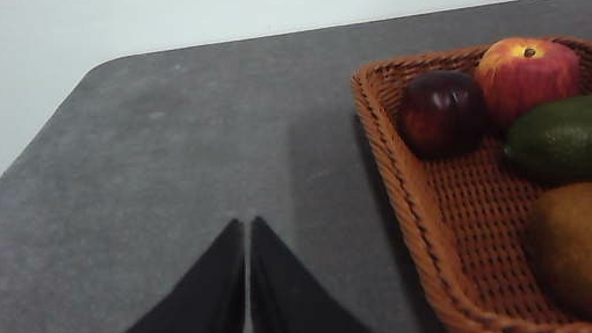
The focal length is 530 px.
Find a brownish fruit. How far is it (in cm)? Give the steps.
Location: (574, 247)
Endpoints: (566, 186), (566, 310)
Size in pixels = 310 − 186 = 124 px
Physical size ≈ 6.2 cm
Distance = focal length × physical size / size in pixels = 530 × 6.2 / 124 = 26.5 cm
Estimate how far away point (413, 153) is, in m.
0.40
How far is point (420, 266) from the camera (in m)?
0.24
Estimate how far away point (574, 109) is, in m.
0.34
